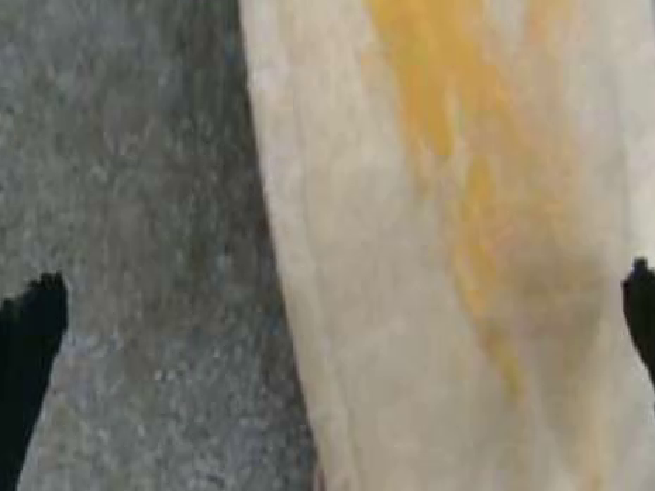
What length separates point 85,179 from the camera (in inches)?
6.10

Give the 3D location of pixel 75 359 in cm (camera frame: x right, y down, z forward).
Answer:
(-5.6, 1.9, 15.1)

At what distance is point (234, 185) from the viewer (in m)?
0.174

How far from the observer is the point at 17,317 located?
10.4 cm

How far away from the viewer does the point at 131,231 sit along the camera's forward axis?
6.28 inches

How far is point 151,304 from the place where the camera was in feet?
0.526

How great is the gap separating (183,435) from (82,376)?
0.026 meters

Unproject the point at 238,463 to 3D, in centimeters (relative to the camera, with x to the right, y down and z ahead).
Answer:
(-2.2, 4.1, 16.9)

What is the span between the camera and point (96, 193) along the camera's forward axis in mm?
156

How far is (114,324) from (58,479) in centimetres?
2.9

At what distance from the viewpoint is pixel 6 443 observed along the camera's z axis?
0.099m

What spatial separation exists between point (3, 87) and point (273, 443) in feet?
0.292

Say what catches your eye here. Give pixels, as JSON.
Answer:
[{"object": "brown paper bag", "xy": [462, 218]}]

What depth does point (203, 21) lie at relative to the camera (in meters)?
0.173

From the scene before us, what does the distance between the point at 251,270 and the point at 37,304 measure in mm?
70
